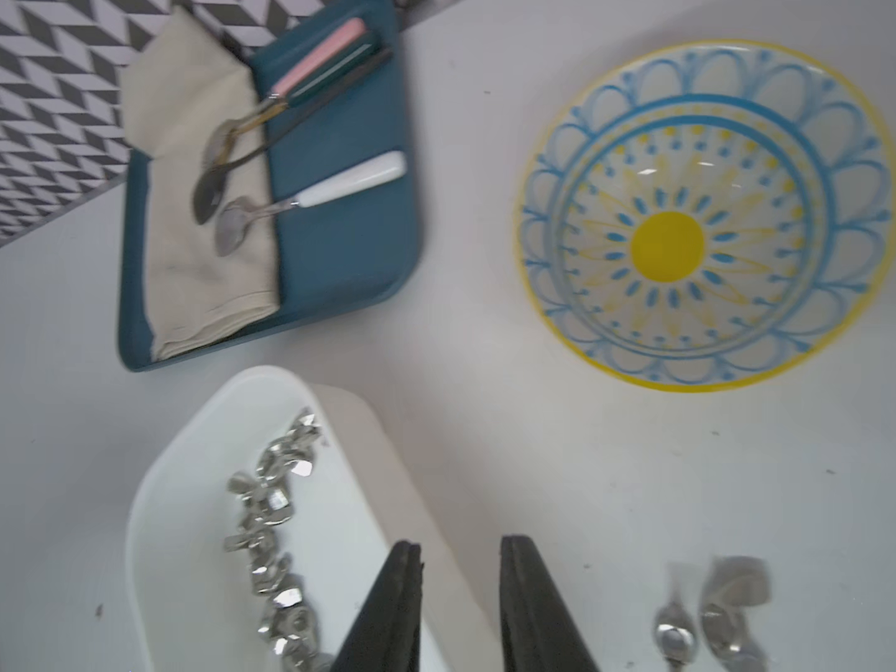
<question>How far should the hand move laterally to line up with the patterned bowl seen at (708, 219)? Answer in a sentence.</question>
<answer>Relative to the jaws, the side-to-side position of the patterned bowl seen at (708, 219) is 12.0 centimeters right.</answer>
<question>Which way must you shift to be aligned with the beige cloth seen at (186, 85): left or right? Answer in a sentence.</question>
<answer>The lateral correction needed for the beige cloth seen at (186, 85) is to the left.</answer>
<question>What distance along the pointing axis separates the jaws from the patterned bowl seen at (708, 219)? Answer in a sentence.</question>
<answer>The approach depth from the fingertips to the patterned bowl seen at (708, 219) is about 11.8 centimeters.</answer>
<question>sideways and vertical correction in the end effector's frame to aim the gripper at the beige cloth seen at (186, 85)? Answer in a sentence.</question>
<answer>It's 19.5 centimeters left and 8.9 centimeters up in the gripper's frame.</answer>
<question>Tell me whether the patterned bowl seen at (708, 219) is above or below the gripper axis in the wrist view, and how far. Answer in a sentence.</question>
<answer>In end-effector coordinates, the vertical delta from the gripper's pointing axis to the patterned bowl seen at (708, 219) is 3.9 centimeters up.</answer>
